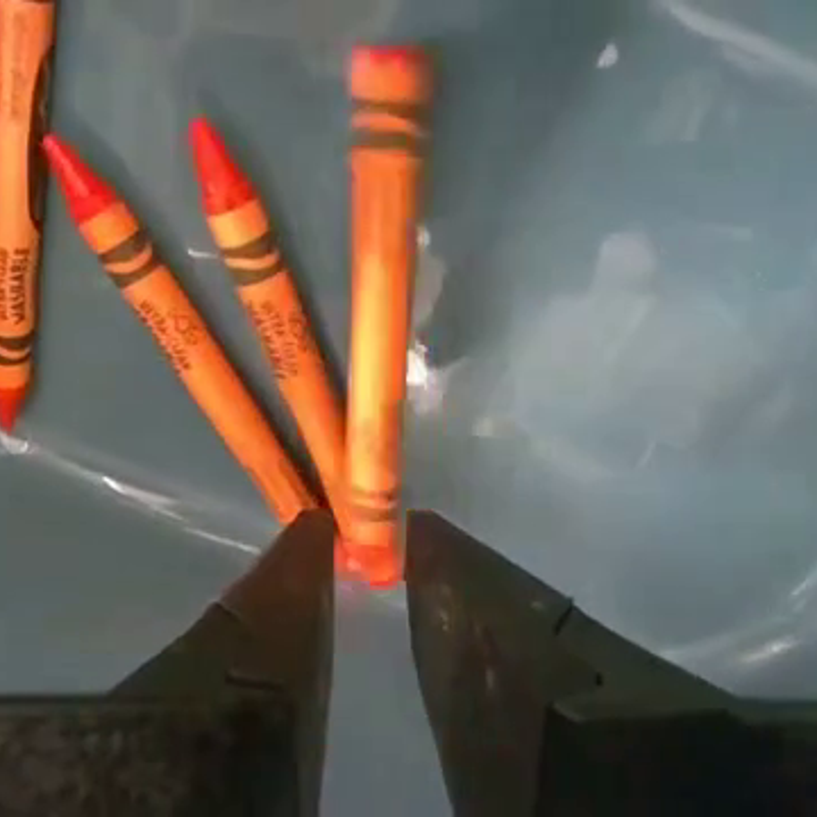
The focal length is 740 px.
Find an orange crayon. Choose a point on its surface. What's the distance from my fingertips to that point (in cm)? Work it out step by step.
Where the fingertips would meet: at (372, 544), depth ~ 11.0 cm
Orange crayon: at (377, 296), depth ~ 10.3 cm
Ahead = object depth - fingertip depth = 10.3 - 11.0 = -0.7 cm
Right of the fingertips ~ 0.0 cm
Down from the fingertips ~ -3.6 cm
Total distance = sqrt(ahead**2 + right**2 + down**2) = sqrt((-0.7)**2 + 0.0**2 + (-3.6)**2) = 3.7 cm
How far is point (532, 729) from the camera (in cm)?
6.2
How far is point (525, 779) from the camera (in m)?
0.063
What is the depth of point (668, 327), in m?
0.114
